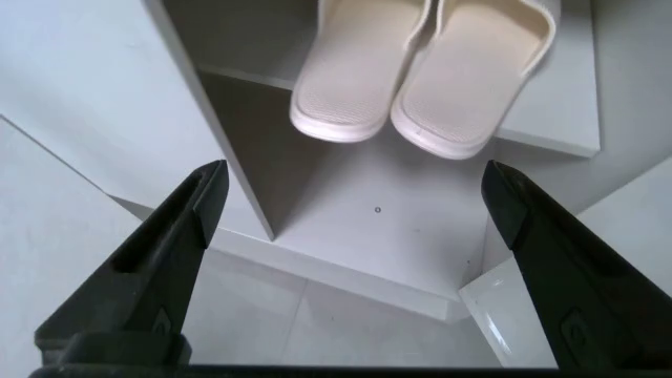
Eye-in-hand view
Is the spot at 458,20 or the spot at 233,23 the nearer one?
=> The spot at 458,20.
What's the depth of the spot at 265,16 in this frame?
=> About 0.321 m.
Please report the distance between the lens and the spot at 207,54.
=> About 0.304 m.
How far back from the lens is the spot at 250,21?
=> About 0.319 m.
